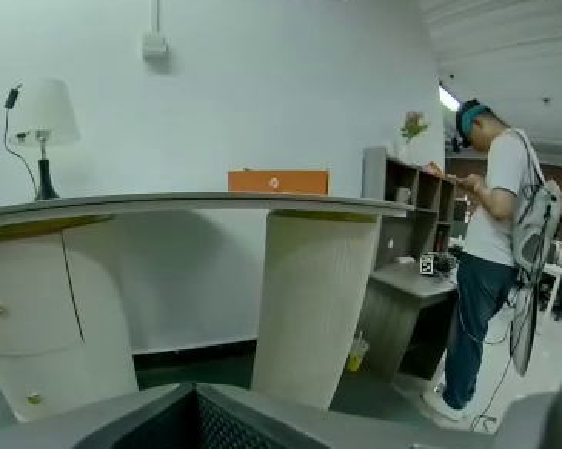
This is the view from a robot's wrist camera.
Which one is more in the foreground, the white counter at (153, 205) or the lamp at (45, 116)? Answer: The white counter
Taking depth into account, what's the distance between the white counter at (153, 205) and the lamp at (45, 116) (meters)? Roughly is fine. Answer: 0.49 m
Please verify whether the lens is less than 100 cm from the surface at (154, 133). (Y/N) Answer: Y
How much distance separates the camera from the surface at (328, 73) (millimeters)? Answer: 1123 mm
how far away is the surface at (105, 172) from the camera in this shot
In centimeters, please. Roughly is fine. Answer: 67 cm
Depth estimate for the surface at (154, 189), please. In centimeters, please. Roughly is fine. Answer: 77 cm
